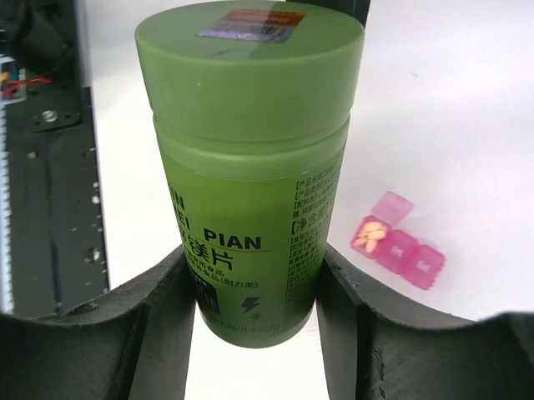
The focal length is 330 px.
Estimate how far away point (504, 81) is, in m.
0.349
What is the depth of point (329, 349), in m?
0.112
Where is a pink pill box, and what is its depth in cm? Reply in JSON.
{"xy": [397, 250], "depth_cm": 31.8}
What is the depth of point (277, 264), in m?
0.091
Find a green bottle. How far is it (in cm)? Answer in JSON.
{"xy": [251, 79], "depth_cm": 5.5}
